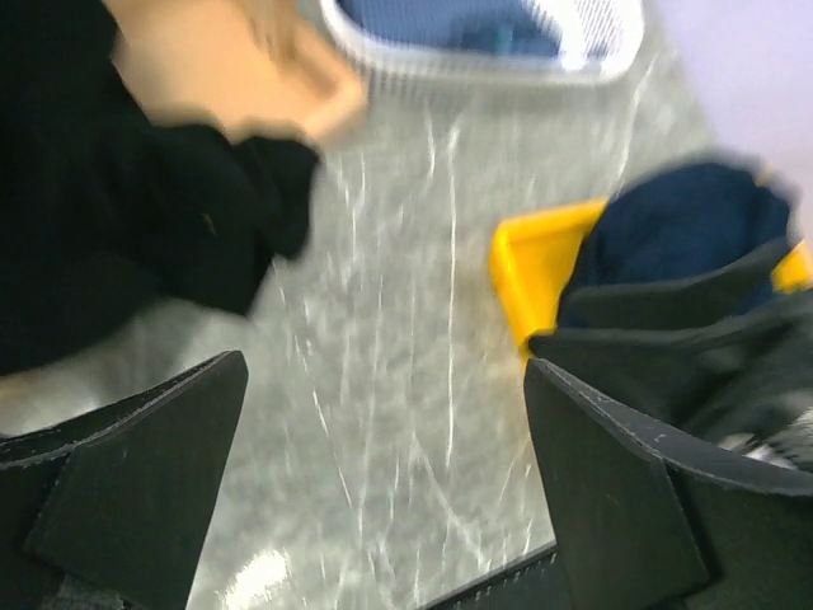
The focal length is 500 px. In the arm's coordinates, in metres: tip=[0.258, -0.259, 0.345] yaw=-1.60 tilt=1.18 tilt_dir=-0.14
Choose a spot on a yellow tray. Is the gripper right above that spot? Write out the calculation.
Yellow tray: pixel (535, 248)
Where the gripper would land: (300, 423)
Error right in the image ≈ 0.235 m
Error up in the image ≈ 0.192 m
Image right, in the arm's axes = (cos(yaw), sin(yaw)) = (cos(-1.60), sin(-1.60)) = (-0.029, -1.000)
Image up, in the arm's axes = (-sin(yaw), cos(yaw)) = (1.000, -0.029)
Move = error right · image right + error up · image up = 0.235 · (-0.029, -1.000) + 0.192 · (1.000, -0.029) = (0.185, -0.241) m
New position = tip + move = (0.258, -0.259) + (0.185, -0.241) = (0.443, -0.500) m
Length of the move = √(0.185² + (-0.241)²) = 0.304 m
Lined up (within 0.02 m)? 0.304 ≥ 0.02, so no
